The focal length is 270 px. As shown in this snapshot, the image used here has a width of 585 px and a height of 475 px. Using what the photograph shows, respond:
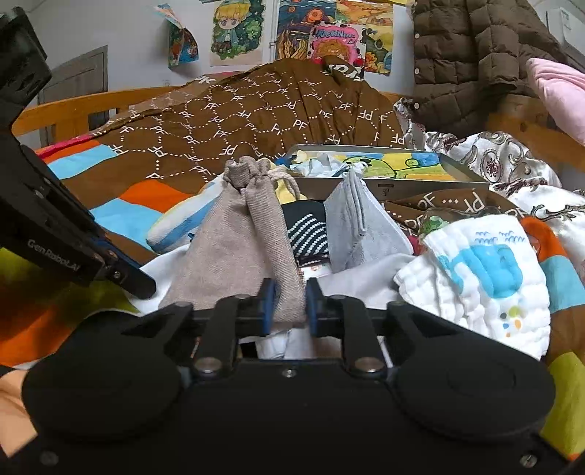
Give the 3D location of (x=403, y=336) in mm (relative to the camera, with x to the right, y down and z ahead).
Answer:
(32, 31, 73)

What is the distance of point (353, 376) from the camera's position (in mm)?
55

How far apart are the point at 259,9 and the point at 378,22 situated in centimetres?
48.7

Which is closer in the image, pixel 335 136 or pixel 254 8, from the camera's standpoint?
pixel 335 136

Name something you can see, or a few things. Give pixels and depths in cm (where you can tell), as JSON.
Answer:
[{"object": "brown jacket", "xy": [475, 54]}, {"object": "dark dotted sock", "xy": [307, 234]}, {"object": "white cloth", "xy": [365, 277]}, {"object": "grey pouch", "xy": [351, 226]}, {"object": "beige drawstring pouch", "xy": [237, 248], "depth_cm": 16.2}]

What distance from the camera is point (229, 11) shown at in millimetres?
842

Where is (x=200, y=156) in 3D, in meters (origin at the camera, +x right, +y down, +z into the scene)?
(-0.167, -0.132, 0.439)

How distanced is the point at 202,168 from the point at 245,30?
0.866 metres

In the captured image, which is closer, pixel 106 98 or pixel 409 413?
pixel 409 413

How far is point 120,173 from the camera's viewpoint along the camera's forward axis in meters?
0.340

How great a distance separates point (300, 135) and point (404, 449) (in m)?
0.550

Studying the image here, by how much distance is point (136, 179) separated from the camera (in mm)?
356

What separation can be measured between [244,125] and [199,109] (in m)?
0.133

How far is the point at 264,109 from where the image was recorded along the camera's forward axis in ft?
1.871

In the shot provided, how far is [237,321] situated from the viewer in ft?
0.291

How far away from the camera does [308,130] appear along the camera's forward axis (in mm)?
536

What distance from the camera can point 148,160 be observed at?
1.316ft
